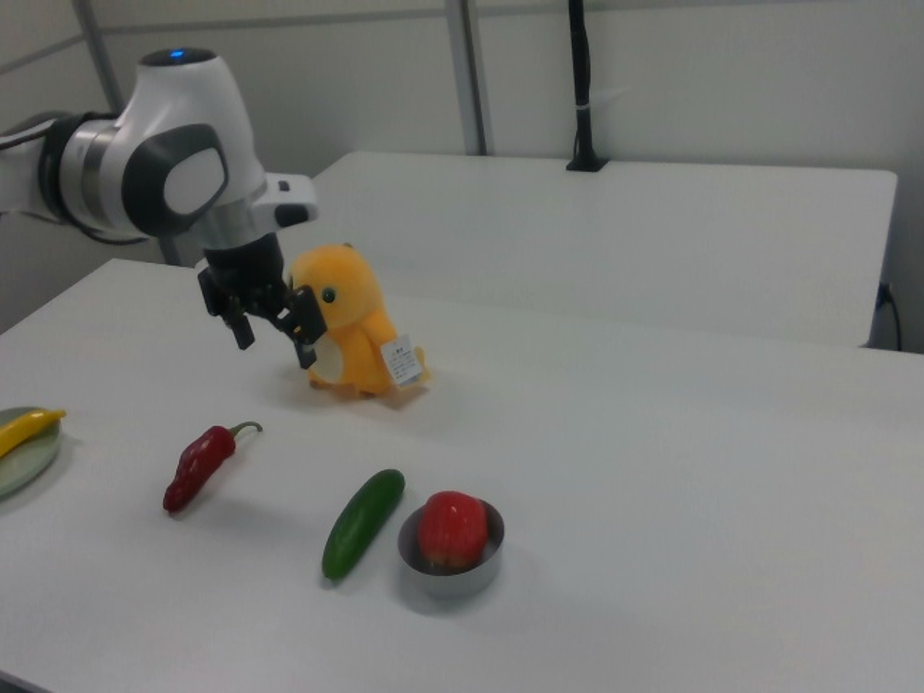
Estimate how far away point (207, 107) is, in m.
0.78
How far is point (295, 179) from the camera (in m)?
0.90
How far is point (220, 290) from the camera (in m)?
0.98
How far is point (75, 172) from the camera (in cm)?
74.4
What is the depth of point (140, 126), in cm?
74.1
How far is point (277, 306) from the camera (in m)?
0.93
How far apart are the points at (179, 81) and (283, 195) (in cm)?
15.0
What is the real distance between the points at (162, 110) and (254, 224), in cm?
14.6
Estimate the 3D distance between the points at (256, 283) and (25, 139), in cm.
24.7
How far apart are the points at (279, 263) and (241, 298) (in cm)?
6.2
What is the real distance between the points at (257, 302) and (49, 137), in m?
0.26
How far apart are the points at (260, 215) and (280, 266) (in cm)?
7.7
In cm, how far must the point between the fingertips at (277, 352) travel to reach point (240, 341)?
4.7
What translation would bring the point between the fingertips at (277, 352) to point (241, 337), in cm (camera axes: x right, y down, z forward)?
-4.3, -1.8, 0.7
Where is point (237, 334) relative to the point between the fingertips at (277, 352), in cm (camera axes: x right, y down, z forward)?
-4.6, -2.1, -0.1
